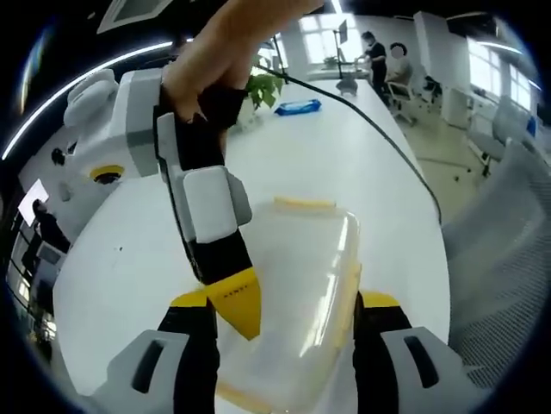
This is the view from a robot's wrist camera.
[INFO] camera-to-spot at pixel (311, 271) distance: 20 centimeters
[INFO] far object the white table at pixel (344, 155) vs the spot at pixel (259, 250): the white table at pixel (344, 155)
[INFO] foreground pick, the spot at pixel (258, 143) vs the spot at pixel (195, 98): the spot at pixel (195, 98)
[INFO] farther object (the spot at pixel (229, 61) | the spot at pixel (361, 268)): the spot at pixel (361, 268)
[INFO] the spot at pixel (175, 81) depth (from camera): 7 centimeters
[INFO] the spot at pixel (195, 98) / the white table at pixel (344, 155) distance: 32 centimeters
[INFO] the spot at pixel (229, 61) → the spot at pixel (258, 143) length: 41 centimeters
